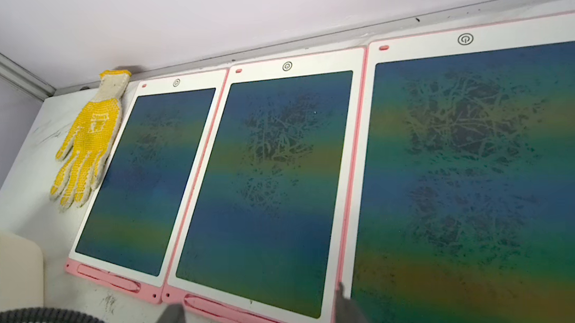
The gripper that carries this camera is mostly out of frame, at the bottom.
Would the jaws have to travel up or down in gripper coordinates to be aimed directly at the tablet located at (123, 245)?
down
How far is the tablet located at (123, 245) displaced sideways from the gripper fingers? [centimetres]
left: 17.1 centimetres
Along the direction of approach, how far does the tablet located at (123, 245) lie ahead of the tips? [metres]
0.272 metres
